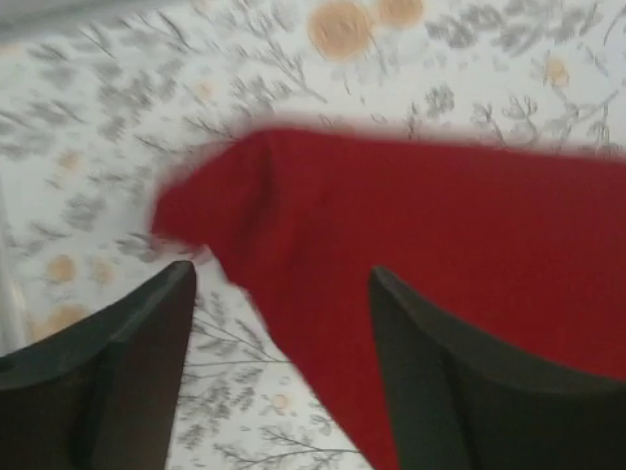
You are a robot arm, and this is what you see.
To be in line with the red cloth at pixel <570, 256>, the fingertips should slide 16.9 cm right.
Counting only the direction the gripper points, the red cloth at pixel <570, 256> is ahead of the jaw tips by 8.8 cm.
